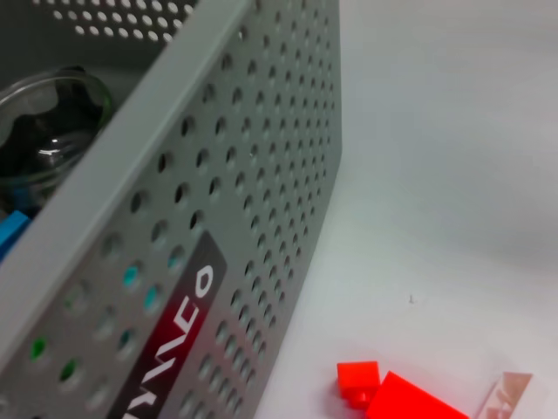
1. does the camera sit more than 6.1 cm from the surface at 56,220
True or false?
True
2. Tell me the distance from the viewpoint to the surface at 464,120. Round it. Use a full sentence.
In this image, the depth of the surface at 464,120 is roughly 29 cm.
3. As seen in the photo, which lies farther from the camera: the surface at 431,104 or the surface at 288,403? Use a full sentence.
Measured from the camera, the farther of the surface at 431,104 and the surface at 288,403 is the surface at 431,104.
4. how far apart the surface at 317,85 and the surface at 56,220
Round it. Use a full sentence.
The distance of the surface at 317,85 from the surface at 56,220 is about 13 cm.
5. Looking at this photo, what's the depth of the surface at 484,140? Round it. Use a full sentence.
The range from the camera to the surface at 484,140 is 28 cm.
6. How far would I have to move to get from the surface at 484,140 to the surface at 431,104 in a straight line? Round it. Use a full sentence.
The distance from the surface at 484,140 to the surface at 431,104 is 4 cm.
7. is the surface at 317,85 behind the surface at 515,254 depth-wise
True or false?
False
